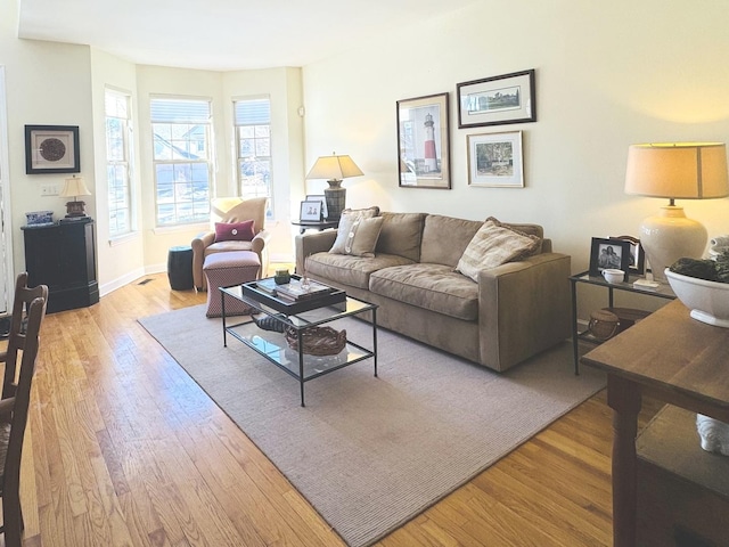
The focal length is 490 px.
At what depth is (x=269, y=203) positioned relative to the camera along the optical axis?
261 inches

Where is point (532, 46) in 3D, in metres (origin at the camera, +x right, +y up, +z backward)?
(1.24, 1.68, -3.62)

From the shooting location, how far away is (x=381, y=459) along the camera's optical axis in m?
2.21

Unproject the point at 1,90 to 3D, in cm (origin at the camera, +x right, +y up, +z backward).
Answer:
(-330, 166, -447)

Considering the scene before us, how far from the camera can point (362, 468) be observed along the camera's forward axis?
2.14 meters

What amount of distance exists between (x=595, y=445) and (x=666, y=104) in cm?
211

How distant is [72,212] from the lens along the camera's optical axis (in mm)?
4812

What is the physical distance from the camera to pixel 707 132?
285 centimetres

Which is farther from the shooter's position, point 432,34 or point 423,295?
point 432,34

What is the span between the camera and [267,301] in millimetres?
3154

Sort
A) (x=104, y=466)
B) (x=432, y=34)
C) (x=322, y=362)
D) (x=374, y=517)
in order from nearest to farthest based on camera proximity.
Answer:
(x=374, y=517) → (x=104, y=466) → (x=322, y=362) → (x=432, y=34)

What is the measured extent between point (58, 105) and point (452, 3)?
382cm

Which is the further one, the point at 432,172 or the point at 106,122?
the point at 106,122

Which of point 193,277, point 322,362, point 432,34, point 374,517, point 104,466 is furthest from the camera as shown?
point 193,277

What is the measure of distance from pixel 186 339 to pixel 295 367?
1.39 m

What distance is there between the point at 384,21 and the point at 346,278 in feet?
7.67

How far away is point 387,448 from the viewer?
2.29 meters

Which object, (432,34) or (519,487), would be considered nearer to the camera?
(519,487)

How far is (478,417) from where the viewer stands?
255 cm

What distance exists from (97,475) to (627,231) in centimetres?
334

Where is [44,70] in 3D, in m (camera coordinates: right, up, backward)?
(-3.04, 1.94, -4.68)

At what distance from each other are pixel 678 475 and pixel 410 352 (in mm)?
2284

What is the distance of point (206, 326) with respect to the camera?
13.7ft
